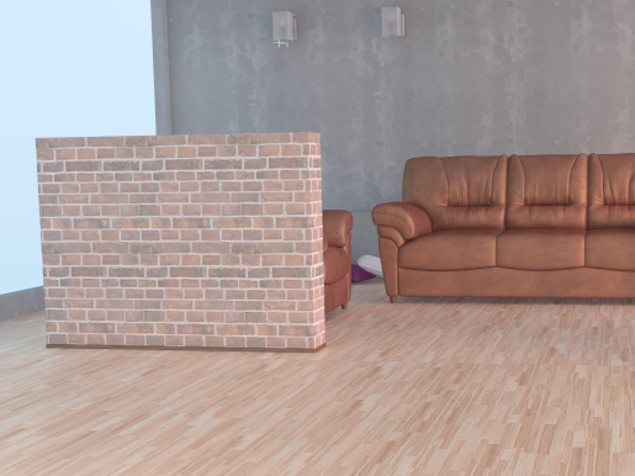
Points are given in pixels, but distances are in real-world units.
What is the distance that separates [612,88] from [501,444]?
18.1ft

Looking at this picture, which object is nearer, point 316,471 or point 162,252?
point 316,471

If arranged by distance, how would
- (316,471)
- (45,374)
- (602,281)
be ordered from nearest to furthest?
(316,471)
(45,374)
(602,281)

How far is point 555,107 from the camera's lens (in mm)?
8468

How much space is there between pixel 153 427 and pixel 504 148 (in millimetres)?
5367

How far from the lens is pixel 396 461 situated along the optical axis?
3.27 metres

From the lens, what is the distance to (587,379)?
4441mm

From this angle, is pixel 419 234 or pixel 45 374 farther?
pixel 419 234

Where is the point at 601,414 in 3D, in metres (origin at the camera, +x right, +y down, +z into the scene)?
(1.01, 0.63, 3.79)

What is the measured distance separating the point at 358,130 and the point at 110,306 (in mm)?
3802

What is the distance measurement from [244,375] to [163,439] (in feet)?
3.70

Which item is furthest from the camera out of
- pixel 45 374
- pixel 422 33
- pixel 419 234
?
pixel 422 33

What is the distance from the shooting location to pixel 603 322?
605cm

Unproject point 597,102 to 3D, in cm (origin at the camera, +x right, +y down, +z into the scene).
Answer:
(216, -104, 838)

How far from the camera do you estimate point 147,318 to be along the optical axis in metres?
5.51

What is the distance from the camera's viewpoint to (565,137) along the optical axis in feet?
27.8

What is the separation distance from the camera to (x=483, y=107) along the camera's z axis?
8.61m

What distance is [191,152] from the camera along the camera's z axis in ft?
17.7

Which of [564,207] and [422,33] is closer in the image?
[564,207]

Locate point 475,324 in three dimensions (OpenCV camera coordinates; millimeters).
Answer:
(886, 488, 6080)

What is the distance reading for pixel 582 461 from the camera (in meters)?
3.19

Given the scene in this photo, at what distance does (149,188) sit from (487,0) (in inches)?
161

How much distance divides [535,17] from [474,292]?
262 centimetres
